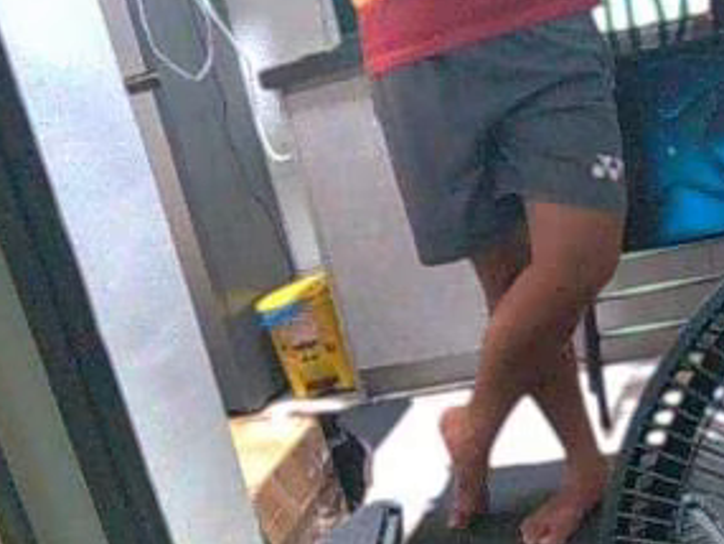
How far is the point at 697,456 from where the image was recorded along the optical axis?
39.5 cm

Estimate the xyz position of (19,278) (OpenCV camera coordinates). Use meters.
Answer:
(-0.356, 0.010, 1.115)

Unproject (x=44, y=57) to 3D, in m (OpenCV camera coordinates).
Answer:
(-0.342, -0.229, 1.187)

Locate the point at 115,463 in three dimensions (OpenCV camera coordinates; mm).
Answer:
(-268, 212, 1138)

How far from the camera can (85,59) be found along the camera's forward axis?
1251 mm

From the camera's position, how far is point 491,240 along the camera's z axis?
146.0 cm

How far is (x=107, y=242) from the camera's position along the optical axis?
1209mm

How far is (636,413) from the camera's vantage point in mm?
400

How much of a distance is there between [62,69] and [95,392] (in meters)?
0.363

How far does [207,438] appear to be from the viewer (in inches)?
50.94

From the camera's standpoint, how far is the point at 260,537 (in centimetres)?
136.1

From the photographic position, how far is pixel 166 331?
126.9 cm

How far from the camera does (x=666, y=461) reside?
39.6 cm
